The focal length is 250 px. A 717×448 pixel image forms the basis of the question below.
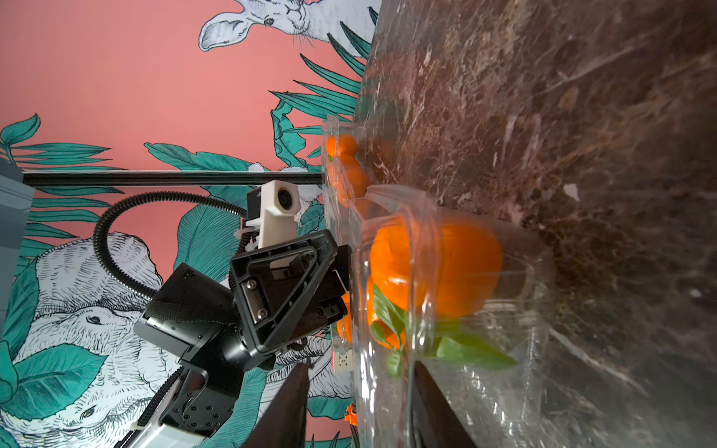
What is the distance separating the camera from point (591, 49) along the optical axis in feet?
0.33

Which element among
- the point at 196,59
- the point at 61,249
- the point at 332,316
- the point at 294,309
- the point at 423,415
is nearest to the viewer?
the point at 423,415

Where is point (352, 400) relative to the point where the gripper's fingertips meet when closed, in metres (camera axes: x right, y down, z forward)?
(-0.007, 0.452, 0.699)

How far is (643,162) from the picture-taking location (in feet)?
0.28

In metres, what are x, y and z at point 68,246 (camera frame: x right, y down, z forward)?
(-0.863, 0.044, 0.754)

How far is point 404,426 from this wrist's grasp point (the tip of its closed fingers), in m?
0.07

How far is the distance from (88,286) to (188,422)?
810 mm

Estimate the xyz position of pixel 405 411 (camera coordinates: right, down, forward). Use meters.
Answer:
(0.027, 0.089, 0.133)

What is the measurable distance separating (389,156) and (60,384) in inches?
40.66

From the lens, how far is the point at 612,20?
93 mm

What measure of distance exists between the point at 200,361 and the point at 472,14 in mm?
335

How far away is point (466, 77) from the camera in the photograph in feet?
0.57

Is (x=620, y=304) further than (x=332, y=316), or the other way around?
(x=332, y=316)

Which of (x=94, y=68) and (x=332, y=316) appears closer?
(x=332, y=316)

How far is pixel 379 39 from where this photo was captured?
35.8 centimetres

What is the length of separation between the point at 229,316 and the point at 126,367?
2.526 feet

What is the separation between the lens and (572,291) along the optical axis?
110 millimetres

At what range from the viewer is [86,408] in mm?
679

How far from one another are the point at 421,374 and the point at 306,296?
0.09 m

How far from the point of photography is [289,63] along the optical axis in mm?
474

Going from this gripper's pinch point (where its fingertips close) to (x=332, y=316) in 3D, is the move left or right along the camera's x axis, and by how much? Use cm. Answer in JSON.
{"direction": "left", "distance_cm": 2.1}

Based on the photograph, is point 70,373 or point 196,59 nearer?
point 196,59

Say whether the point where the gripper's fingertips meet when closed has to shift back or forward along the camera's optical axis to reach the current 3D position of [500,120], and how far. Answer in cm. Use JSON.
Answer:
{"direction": "forward", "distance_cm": 5.1}

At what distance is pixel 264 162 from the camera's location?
808 millimetres

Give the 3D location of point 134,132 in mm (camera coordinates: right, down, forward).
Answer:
(-558, -231, 636)

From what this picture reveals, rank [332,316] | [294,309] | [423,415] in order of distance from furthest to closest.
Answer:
[332,316]
[294,309]
[423,415]

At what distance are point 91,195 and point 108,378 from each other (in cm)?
51.9
